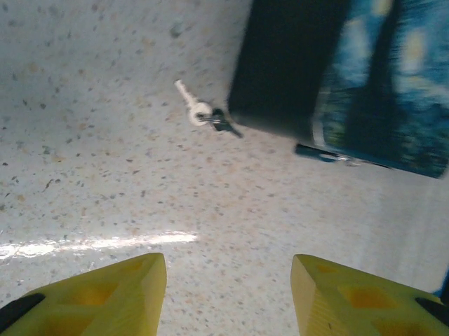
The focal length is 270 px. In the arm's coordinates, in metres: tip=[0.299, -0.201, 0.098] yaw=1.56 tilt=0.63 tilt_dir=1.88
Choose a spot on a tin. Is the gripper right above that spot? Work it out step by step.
Tin: at (382, 77)
Going straight down, the gripper lands at: (145, 192)
Error right in the picture ≈ 0.098 m
Error up in the picture ≈ 0.064 m
Picture right, in the arm's axes = (cos(yaw), sin(yaw)) = (cos(1.56), sin(1.56)) = (0.011, 1.000)
Picture up, in the arm's axes = (-sin(yaw), cos(yaw)) = (-1.000, 0.011)
Move = error right × picture right + error up × picture up = 0.098 × (0.011, 1.000) + 0.064 × (-1.000, 0.011) = (-0.063, 0.099) m
Goal = tip + move = (0.299, -0.201) + (-0.063, 0.099) = (0.236, -0.102) m
Length of the move = √((-0.063)² + 0.099²) = 0.117 m
Lined up (within 0.02 m)? 0.117 ≥ 0.02, so no
